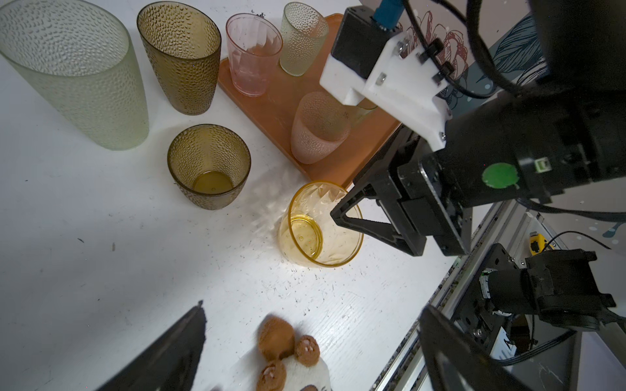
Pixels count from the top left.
Exercise: find the lateral displacement from the fingertips to the dark brown dimpled tumbler at (181,37). Measure in millimetres. Number only. Count left as positive. 155
To center the gripper on the scratched orange tray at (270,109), go left or right? left
How far ahead, along the approach direction, is the dark brown dimpled tumbler at (181,37) from the gripper fingers? Measure in millimetres. Number only. 257
The scratched orange tray: still ahead of the fingertips after they advance 200 millimeters in the direction they face? Yes.
up or down, gripper frame, gripper line to the dark brown dimpled tumbler at (181,37), how far
Measure in millimetres. Number only. Use signs: + is down. -124
